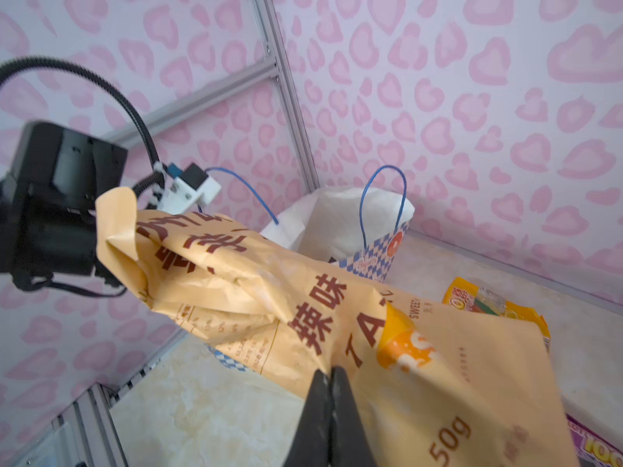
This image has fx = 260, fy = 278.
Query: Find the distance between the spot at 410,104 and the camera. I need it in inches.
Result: Roughly 20.2 inches from the viewpoint.
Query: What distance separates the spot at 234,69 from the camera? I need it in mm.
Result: Maybe 616 millimetres.
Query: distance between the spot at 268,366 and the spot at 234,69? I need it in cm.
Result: Estimated: 66.8 centimetres.
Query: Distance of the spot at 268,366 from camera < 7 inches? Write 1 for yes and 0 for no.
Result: 1
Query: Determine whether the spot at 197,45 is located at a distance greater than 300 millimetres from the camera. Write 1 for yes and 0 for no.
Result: 1
